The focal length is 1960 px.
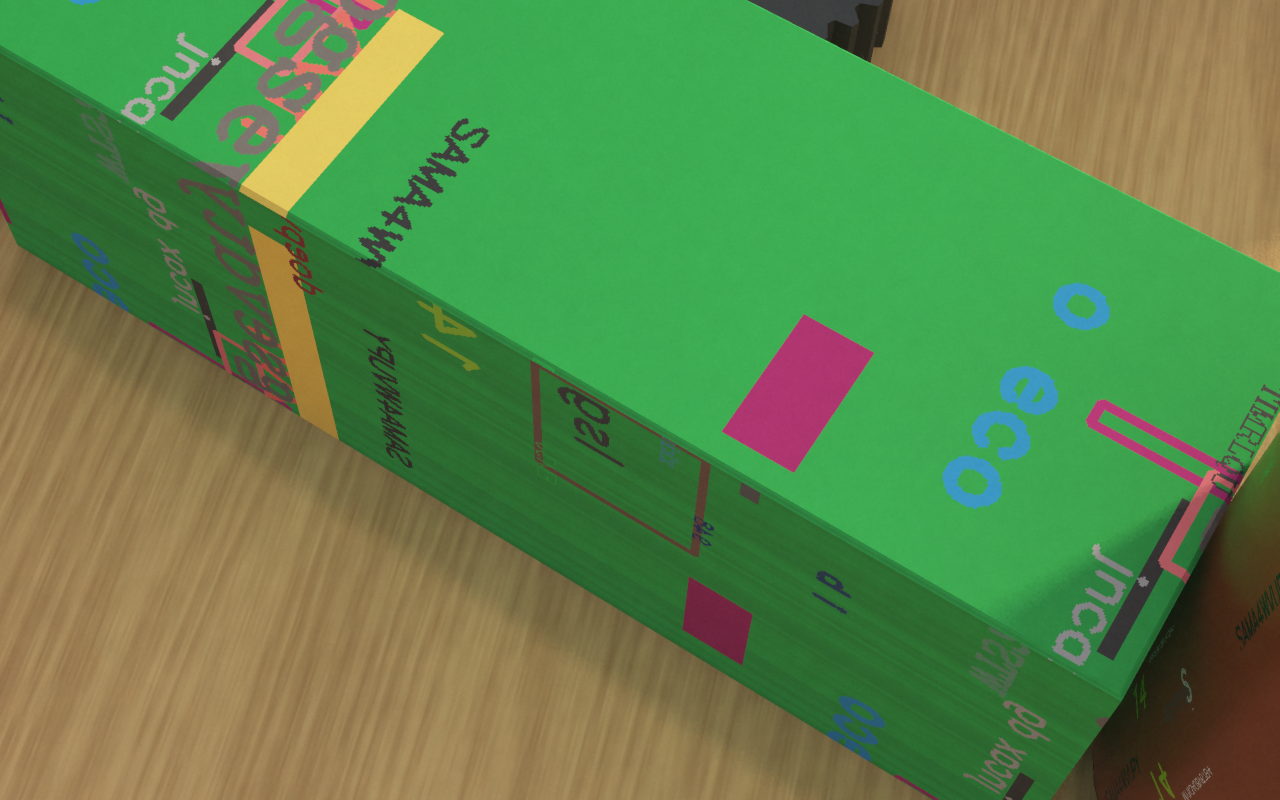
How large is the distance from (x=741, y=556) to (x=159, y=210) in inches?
4.26

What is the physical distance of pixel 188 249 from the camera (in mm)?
318

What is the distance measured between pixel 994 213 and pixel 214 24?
122 millimetres

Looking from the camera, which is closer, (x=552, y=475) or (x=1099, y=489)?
(x=1099, y=489)

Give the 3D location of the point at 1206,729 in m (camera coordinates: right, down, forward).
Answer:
(0.077, 0.045, 0.266)

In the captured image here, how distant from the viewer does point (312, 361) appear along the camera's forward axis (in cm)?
32.5

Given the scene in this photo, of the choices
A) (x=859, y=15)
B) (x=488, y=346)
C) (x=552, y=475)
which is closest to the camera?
(x=488, y=346)

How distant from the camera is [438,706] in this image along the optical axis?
32.7cm

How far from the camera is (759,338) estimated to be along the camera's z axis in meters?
0.277

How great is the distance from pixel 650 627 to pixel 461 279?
8.1 cm

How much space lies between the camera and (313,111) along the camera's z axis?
0.964 feet

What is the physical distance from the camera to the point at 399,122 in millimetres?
293

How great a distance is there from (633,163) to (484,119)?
0.024 metres

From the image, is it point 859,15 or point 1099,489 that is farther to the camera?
point 859,15

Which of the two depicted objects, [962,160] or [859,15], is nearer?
[962,160]

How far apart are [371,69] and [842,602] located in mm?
107

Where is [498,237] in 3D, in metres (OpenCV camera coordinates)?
(-0.021, -0.024, 0.284)

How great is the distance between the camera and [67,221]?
1.116 feet

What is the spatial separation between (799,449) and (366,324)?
7.3 cm

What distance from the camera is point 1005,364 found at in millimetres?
276

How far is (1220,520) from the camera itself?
0.271 metres

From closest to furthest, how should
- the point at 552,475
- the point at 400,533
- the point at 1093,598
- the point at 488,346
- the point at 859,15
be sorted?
the point at 1093,598 < the point at 488,346 < the point at 552,475 < the point at 400,533 < the point at 859,15

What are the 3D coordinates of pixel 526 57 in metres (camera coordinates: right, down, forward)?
(-0.017, -0.052, 0.300)
